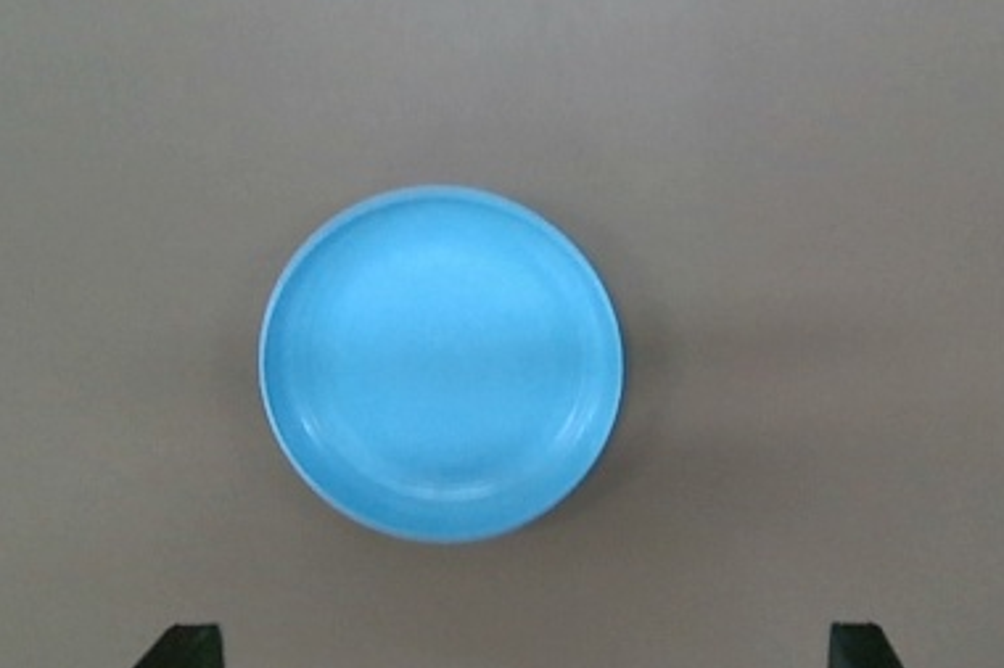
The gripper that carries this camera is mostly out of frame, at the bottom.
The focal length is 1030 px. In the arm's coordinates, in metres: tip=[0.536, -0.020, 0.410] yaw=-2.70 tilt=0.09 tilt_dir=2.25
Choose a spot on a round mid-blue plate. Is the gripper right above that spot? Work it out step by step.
Round mid-blue plate: pixel (442, 339)
Where the gripper would land: (559, 246)
Gap right in the picture ~ -0.067 m
Gap up in the picture ~ -0.053 m
Picture right, in the arm's axes = (cos(yaw), sin(yaw)) = (cos(-2.70), sin(-2.70)) = (-0.904, -0.427)
Picture up, in the arm's axes = (-sin(yaw), cos(yaw)) = (0.427, -0.904)
Move = gap right * picture right + gap up * picture up = -0.067 * (-0.904, -0.427) + (-0.053) * (0.427, -0.904) = (0.038, 0.077) m
Goal = tip + move = (0.536, -0.020) + (0.038, 0.077) = (0.574, 0.057) m
Distance to move = sqrt(0.038**2 + 0.077**2) = 0.086 m
Lined up (within 0.02 m)? 0.086 >= 0.02, so no
